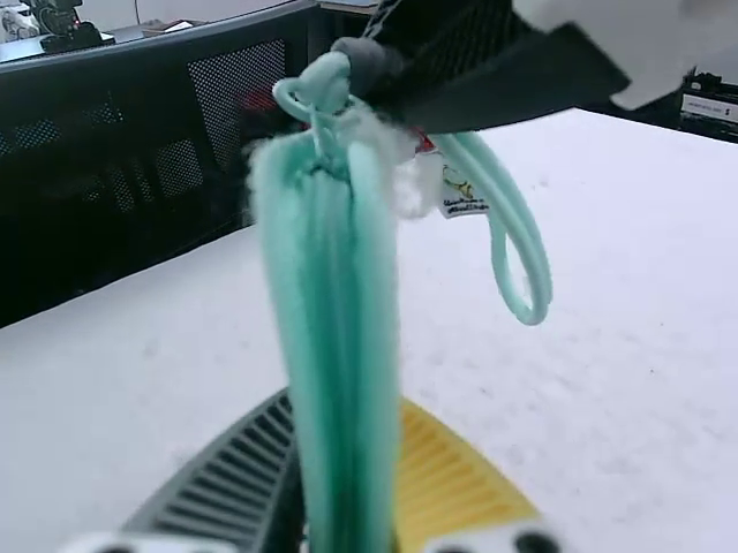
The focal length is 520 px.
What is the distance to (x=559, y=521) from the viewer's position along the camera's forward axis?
0.260m

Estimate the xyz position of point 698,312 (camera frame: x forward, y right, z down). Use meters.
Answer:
(0.366, 0.231, 0.024)

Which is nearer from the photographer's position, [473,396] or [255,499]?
[255,499]

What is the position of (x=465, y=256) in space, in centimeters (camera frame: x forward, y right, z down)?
(45.0, 8.4, -1.9)

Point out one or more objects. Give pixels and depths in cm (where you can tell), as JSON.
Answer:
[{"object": "white worktop", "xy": [623, 347], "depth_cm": 34.8}, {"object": "black mesh panel", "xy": [220, 104]}, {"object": "little label", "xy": [460, 194]}, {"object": "mint-green pouch", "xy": [336, 324], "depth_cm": 10.4}]

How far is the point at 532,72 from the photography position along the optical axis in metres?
0.111

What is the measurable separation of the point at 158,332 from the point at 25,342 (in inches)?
4.31

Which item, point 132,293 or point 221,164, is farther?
point 221,164

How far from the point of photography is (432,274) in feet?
1.424

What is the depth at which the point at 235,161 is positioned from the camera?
63.3 cm

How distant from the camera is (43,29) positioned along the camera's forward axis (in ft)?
3.472

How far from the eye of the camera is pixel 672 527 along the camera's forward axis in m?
0.252

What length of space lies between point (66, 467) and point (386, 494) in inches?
11.80

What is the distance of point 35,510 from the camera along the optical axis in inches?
11.67

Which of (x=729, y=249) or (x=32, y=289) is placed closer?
(x=729, y=249)

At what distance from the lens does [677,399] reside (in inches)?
12.21

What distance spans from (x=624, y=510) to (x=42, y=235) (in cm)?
58.0

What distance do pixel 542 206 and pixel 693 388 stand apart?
0.231 m
